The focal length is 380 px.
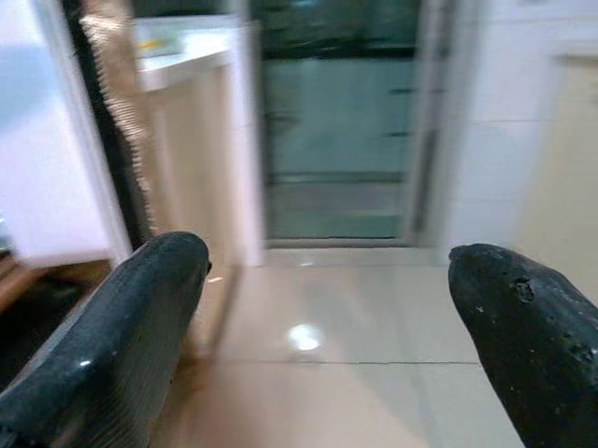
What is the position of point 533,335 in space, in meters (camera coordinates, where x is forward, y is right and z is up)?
(0.068, 0.042, -0.021)

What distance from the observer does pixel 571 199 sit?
98.1cm

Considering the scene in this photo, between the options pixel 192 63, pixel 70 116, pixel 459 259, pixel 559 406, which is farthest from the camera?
pixel 192 63

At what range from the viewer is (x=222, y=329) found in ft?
3.527

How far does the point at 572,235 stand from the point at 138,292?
1.174 m

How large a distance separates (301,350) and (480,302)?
0.989m

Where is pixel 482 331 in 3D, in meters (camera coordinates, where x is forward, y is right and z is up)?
(0.084, 0.041, -0.025)

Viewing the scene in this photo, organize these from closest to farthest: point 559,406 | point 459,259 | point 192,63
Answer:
point 559,406
point 459,259
point 192,63

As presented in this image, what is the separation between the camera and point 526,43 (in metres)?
0.972

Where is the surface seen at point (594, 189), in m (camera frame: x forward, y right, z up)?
(0.903, 0.708, 0.076)

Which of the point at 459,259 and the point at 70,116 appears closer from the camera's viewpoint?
the point at 459,259

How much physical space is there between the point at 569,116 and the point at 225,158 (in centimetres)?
92.8

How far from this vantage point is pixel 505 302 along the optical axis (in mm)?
76

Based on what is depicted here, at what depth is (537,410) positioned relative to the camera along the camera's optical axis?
68 mm

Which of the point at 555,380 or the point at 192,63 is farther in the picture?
the point at 192,63

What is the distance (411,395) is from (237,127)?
0.869 metres

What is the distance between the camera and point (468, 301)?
90 mm

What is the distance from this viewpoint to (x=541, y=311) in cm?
6.7

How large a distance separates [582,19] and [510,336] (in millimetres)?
1207

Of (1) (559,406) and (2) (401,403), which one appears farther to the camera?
(2) (401,403)

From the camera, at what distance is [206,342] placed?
3.088 ft

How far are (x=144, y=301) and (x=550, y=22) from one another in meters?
1.210

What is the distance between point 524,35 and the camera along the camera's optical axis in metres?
0.963
